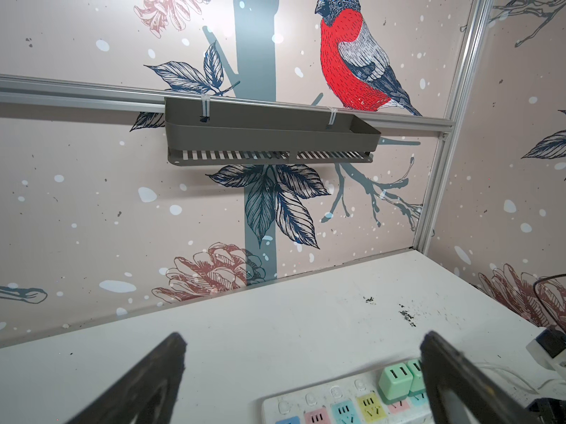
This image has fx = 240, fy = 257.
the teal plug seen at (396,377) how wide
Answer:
I'd estimate 52 mm.
